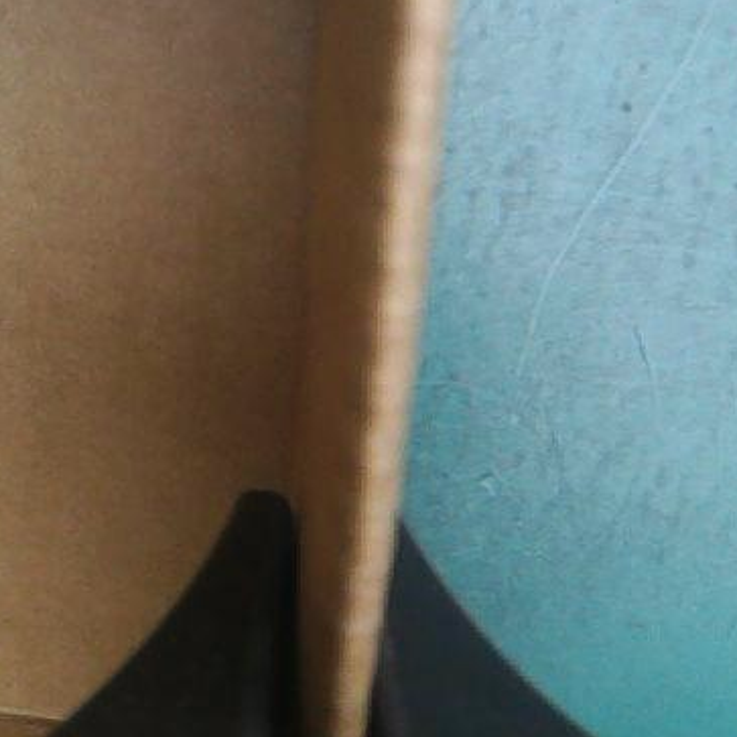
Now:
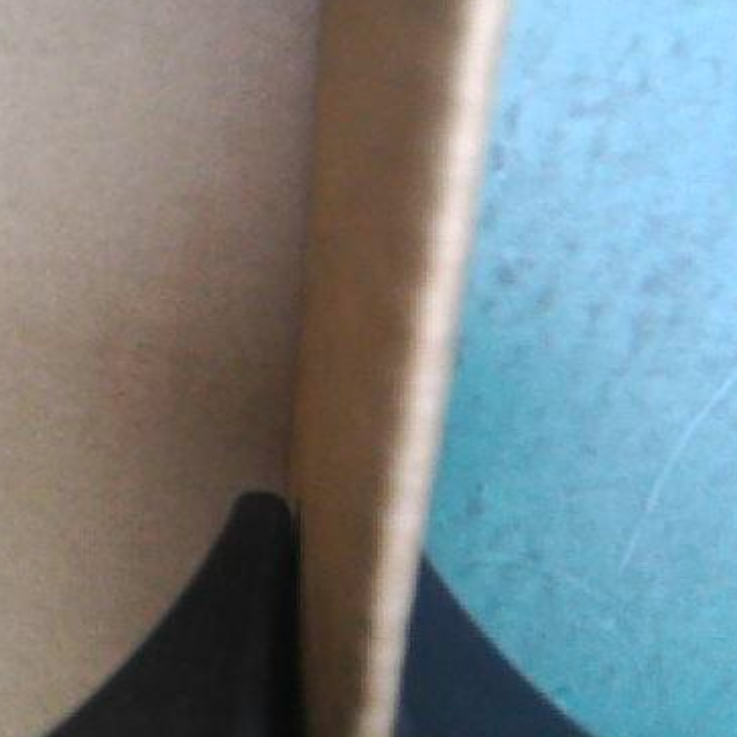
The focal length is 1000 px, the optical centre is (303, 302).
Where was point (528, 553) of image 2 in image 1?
[452, 374]
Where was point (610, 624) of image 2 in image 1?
[518, 420]
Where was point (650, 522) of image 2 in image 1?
[536, 341]
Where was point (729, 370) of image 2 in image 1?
[575, 224]
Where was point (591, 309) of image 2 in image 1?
[472, 193]
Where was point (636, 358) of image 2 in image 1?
[508, 223]
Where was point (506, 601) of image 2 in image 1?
[441, 412]
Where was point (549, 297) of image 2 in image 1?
[441, 187]
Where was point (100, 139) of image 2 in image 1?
[117, 114]
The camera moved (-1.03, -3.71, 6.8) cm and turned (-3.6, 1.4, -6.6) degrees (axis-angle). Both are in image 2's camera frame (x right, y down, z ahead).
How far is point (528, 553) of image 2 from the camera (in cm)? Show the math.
In image 1: (452, 374)
Lens distortion: small
With the camera's turn undone = (452, 374) rotated by (3.6, -1.4, 6.6) degrees = (421, 326)
Parallax in y = 326 − 553 = -227 px
Pixels from centre = 326 − 302 = 24 px
Depth = (focal length × move down − pixels from centre × move ahead) / parallax = (1000 × (-3.71) − 24 × 6.8) / (-227) = (-3710 − 163.2) / (-227) = -3873.2 / (-227) = 17.1 cm
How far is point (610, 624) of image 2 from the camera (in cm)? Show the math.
In image 1: (518, 420)
Lens distortion: small
With the camera's turn undone = (518, 420) rotated by (3.6, -1.4, 6.6) degrees = (480, 379)
Parallax in y = 379 − 624 = -245 px
Pixels from centre = 379 − 302 = 77 px
Depth = (focal length × move down − pixels from centre × move ahead) / parallax = (1000 × (-3.71) − 77 × 6.8) / (-245) = (-3710 − 523.6) / (-245) = -4233.6 / (-245) = 17.3 cm
